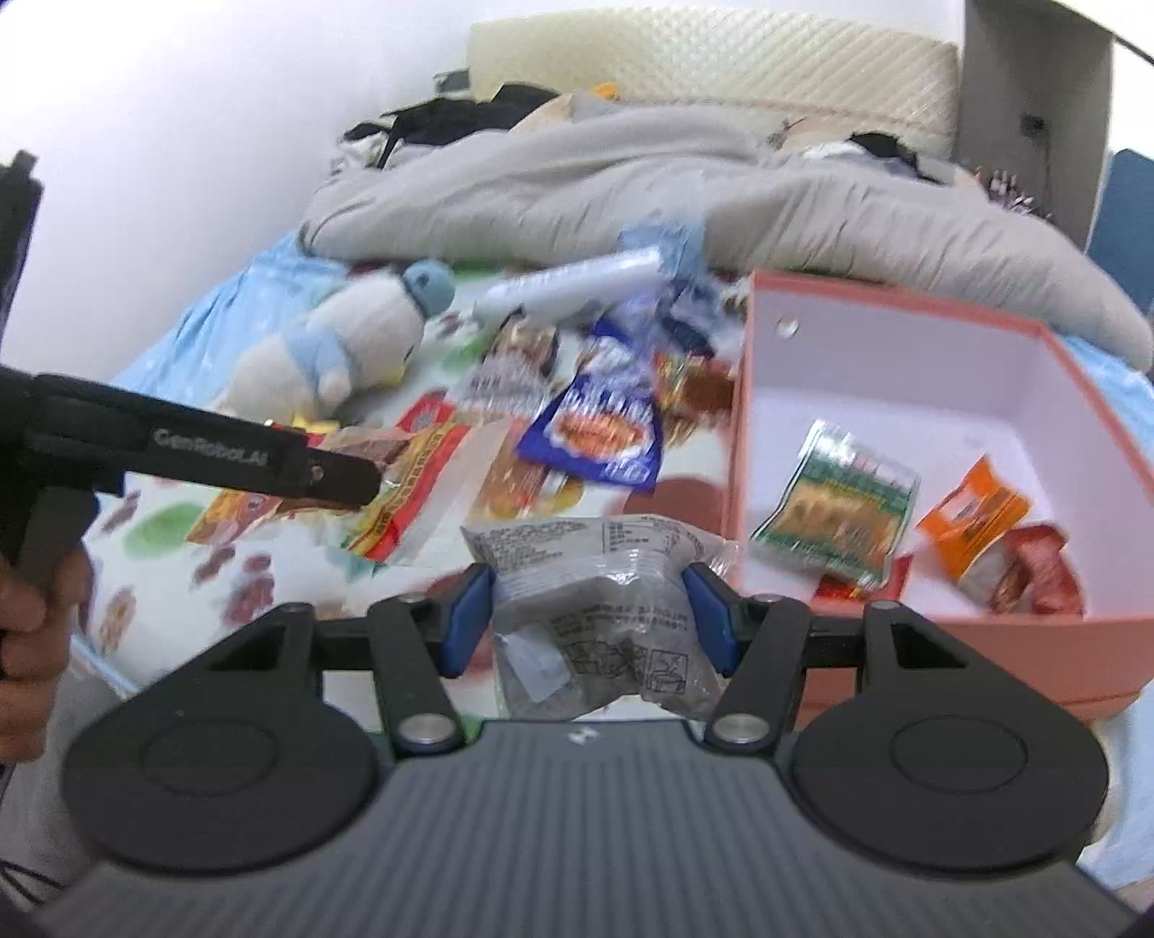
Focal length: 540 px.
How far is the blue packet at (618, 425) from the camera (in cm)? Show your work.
Actual span ≈ 10.1 cm
Endpoints: (565, 390), (662, 454)
Span in pixels = √((662 - 565)² + (454 - 390)²) = 116 px
Distance from the camera = focal length · actual span / span in pixels = 540 · 10.1 / 116 = 47.0 cm
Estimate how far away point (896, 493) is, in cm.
36.2
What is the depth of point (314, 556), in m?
0.366
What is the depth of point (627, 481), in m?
0.415
